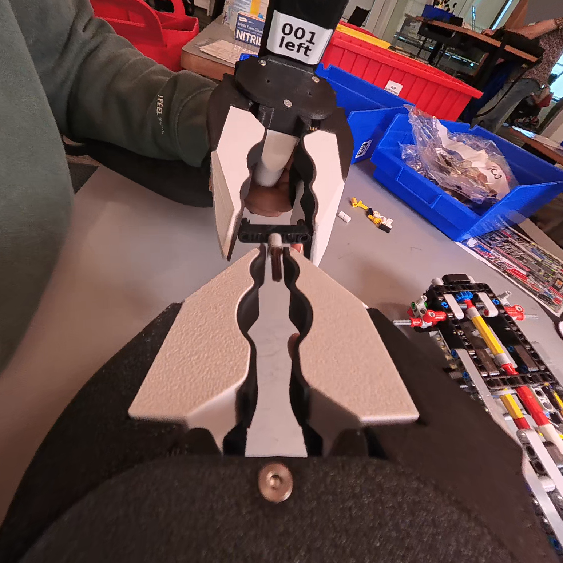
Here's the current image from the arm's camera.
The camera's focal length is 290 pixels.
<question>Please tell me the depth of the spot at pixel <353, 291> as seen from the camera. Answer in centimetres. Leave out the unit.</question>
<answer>30.0</answer>
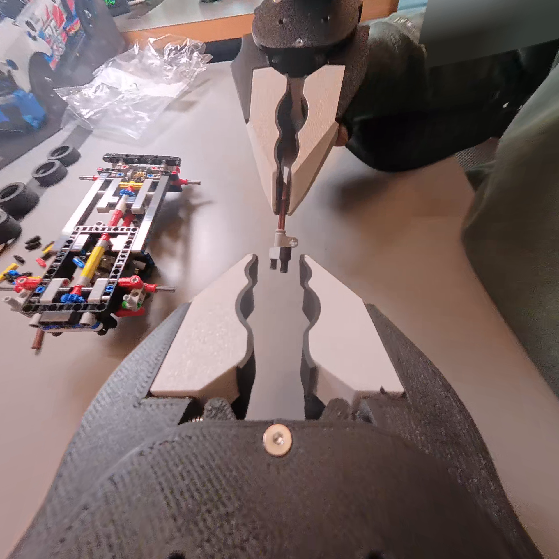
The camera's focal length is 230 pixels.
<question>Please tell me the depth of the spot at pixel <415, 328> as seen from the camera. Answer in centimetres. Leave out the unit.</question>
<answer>18.8</answer>
